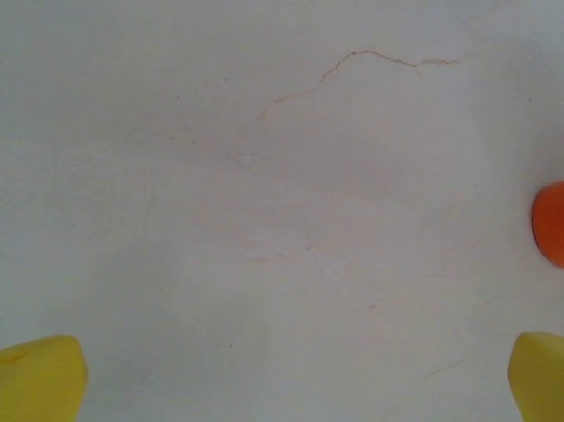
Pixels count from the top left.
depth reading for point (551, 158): 25.2 cm
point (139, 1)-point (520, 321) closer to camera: Point (139, 1)
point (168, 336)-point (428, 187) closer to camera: Point (168, 336)
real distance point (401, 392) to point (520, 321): 8.2 cm
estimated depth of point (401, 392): 20.2 cm
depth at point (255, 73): 19.9 cm
